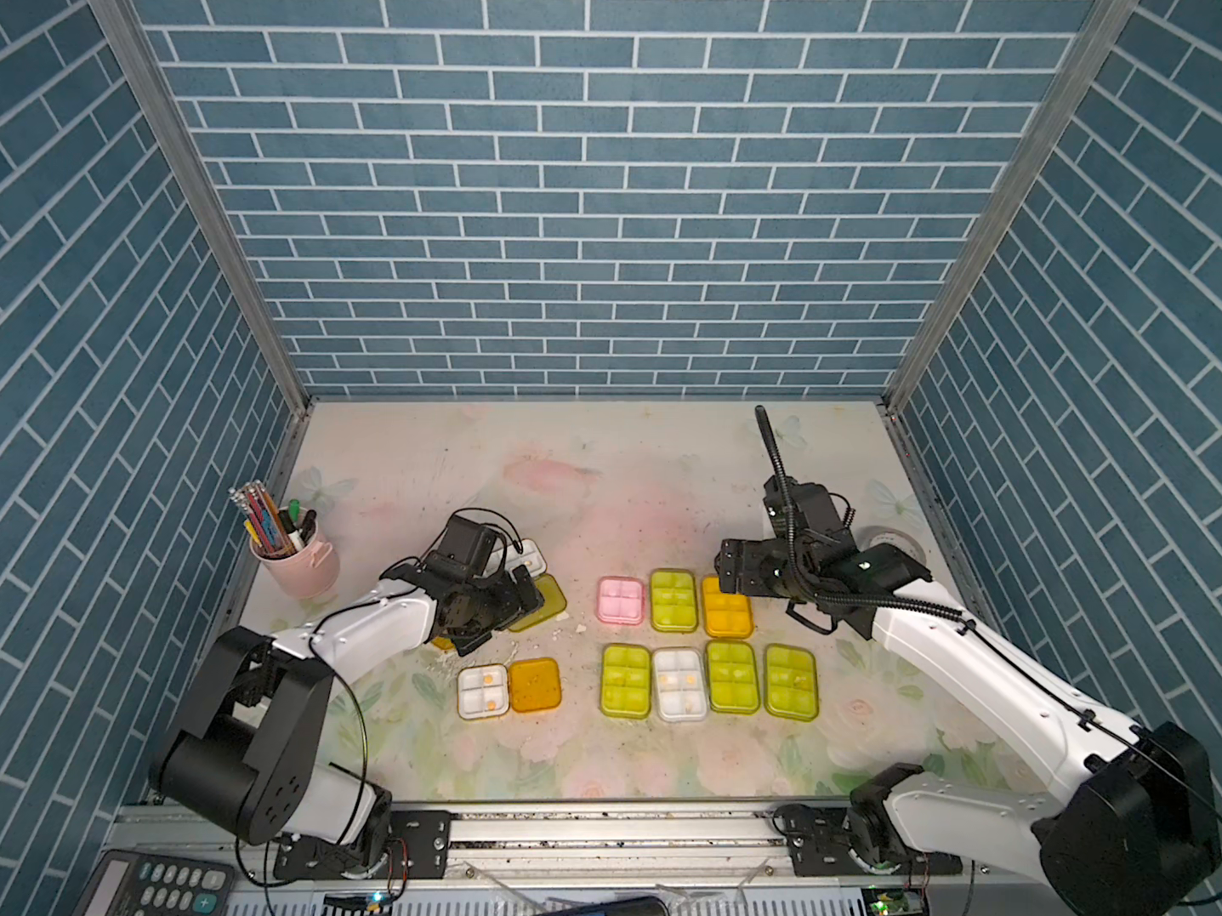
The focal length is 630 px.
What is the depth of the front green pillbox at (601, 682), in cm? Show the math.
Edge pixels: (601, 648), (601, 715)
Actual size: about 9.1 cm
Apparent size = 715 - 648 = 67 px
Distance from the camera = focal length * actual size / apparent size = 630 * 9.1 / 67 = 85.6 cm
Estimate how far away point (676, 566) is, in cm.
100.9
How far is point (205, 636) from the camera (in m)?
0.97
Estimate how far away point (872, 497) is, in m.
1.10
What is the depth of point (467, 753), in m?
0.83
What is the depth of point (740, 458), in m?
1.15
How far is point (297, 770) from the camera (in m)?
0.46
